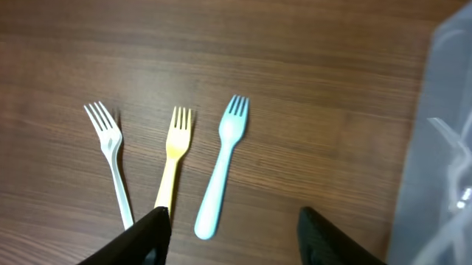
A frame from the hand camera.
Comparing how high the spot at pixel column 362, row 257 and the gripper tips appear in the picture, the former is lower.
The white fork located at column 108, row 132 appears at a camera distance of 27.1 centimetres.
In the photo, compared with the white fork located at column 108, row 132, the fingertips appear lower.
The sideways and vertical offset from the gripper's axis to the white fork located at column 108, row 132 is 14.5 centimetres left and 4.6 centimetres down.
